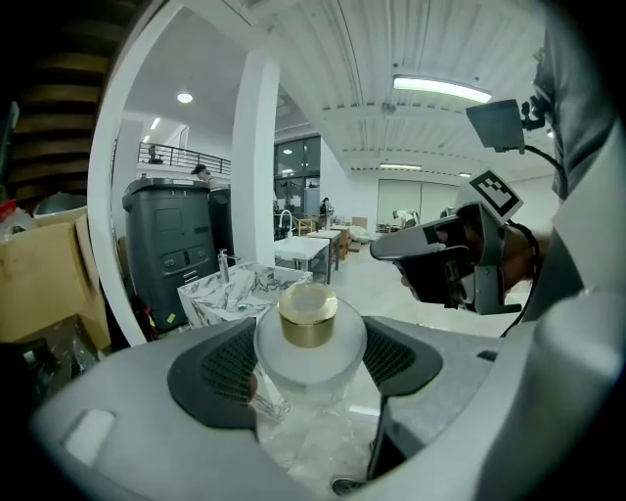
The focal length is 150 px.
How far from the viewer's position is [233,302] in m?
0.69

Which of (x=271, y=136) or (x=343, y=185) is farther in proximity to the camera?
(x=343, y=185)

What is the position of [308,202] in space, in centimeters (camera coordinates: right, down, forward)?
(-13.4, -207.9, 647.6)

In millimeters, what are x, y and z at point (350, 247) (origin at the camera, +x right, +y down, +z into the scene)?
(1234, -33, 4571)

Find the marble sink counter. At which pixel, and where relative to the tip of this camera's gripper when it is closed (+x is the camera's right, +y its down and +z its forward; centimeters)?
(240, 293), offset (-39.5, 19.1, 62.8)

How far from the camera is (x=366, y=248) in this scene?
494.7 centimetres

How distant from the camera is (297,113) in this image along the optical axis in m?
4.62

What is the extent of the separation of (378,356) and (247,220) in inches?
41.24

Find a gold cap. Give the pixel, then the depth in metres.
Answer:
(308, 314), 0.065 metres

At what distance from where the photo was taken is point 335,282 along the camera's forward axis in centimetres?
255.1

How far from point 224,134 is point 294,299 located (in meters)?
8.14

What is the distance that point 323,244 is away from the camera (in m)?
1.58

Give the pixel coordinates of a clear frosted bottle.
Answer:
[308,357]

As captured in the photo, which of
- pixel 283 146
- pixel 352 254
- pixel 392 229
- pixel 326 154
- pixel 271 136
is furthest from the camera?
pixel 283 146

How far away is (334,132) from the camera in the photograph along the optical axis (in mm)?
2694

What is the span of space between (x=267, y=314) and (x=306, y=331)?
0.105ft

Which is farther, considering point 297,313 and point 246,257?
point 246,257

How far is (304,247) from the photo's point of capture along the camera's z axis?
1403mm

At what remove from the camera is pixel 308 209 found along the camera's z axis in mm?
6541

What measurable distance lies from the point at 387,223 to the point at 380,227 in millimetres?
346
